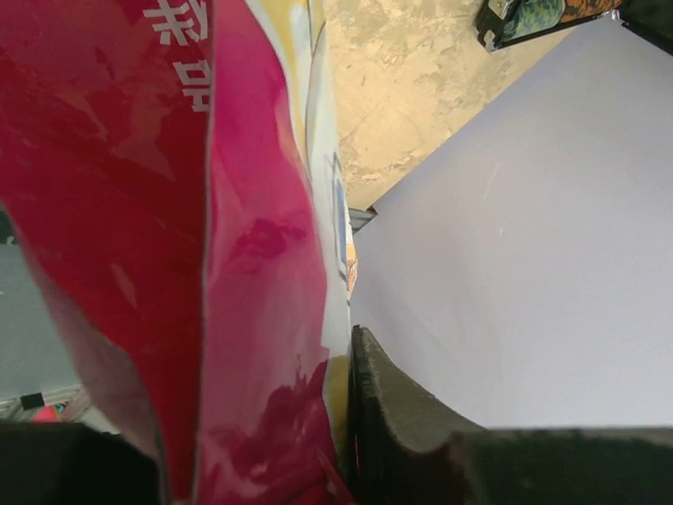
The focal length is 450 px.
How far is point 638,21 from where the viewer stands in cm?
55.9

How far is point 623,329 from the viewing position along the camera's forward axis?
0.618 meters

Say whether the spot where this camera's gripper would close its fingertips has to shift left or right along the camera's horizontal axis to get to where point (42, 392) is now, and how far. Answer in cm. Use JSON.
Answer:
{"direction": "left", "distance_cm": 48.0}

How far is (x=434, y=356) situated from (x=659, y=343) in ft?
1.055

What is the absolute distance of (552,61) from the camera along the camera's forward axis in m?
0.666

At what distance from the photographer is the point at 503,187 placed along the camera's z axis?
27.77 inches

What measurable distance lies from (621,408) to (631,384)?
37 millimetres

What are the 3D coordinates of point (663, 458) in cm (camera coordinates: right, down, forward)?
(2.4, 1.5, 3.2)

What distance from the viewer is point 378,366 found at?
0.105m

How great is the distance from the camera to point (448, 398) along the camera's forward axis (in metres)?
0.747

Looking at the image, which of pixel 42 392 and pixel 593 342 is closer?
pixel 593 342

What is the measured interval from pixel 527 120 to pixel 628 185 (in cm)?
17.2

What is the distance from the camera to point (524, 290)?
2.254 ft

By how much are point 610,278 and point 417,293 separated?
292mm

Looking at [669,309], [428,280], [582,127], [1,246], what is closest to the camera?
[1,246]

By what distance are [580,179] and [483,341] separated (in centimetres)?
28.6

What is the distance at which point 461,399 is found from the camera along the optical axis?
0.736m

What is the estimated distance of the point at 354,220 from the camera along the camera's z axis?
80.2 cm

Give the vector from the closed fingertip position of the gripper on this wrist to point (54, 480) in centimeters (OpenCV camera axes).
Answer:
(-1.5, -0.9, -11.6)

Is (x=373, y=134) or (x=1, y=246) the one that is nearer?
(x=1, y=246)

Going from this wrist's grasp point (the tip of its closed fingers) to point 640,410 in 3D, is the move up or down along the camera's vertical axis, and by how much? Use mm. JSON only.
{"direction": "down", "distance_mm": 191}

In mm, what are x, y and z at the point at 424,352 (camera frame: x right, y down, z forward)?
(151, 172, 772)

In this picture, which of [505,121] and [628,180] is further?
[505,121]

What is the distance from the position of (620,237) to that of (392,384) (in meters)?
0.655

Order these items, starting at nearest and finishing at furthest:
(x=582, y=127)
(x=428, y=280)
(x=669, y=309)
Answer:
1. (x=669, y=309)
2. (x=582, y=127)
3. (x=428, y=280)

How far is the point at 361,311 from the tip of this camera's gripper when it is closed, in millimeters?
697

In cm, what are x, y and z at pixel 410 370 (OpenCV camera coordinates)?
(12.9, 20.6, 78.4)
